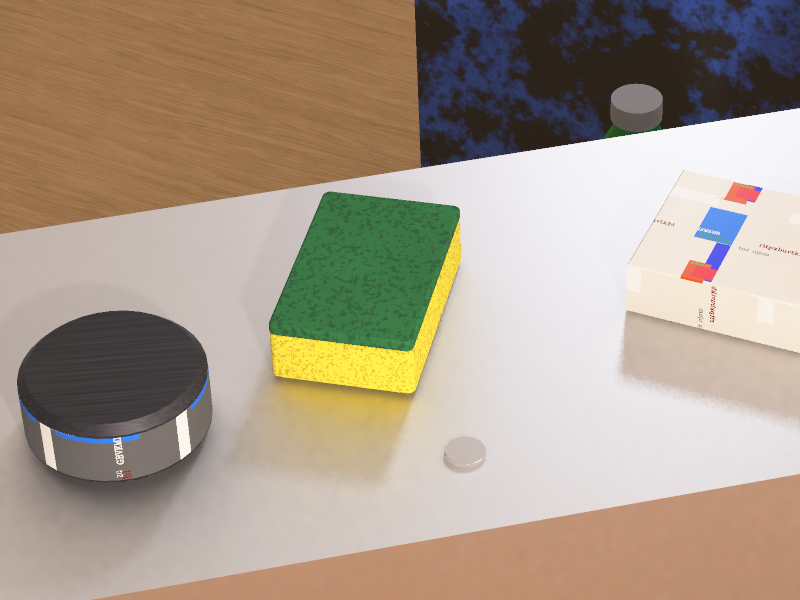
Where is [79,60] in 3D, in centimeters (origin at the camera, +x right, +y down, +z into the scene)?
(-40.8, -30.5, 336.3)

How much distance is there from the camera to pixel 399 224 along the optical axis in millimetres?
1251

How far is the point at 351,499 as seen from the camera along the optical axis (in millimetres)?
1154

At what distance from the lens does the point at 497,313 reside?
1248 mm

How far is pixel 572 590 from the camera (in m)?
1.171

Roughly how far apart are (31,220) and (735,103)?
1.370 m

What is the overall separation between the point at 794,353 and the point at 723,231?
6.9 cm

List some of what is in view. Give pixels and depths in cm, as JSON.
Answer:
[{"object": "can", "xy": [115, 396], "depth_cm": 115.9}, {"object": "sponge", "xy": [366, 292], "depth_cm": 121.3}]

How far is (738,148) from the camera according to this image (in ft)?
4.403

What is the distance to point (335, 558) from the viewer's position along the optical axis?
1128mm

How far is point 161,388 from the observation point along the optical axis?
1.162m

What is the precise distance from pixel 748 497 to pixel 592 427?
0.077 m

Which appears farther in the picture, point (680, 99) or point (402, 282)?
point (680, 99)

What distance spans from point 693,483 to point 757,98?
2.606ft

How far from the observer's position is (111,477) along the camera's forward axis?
3.805 ft

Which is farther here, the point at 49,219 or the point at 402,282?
the point at 49,219

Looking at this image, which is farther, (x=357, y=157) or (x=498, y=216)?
(x=357, y=157)

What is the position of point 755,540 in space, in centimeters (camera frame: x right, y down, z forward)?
(15.8, 10.7, 117.6)
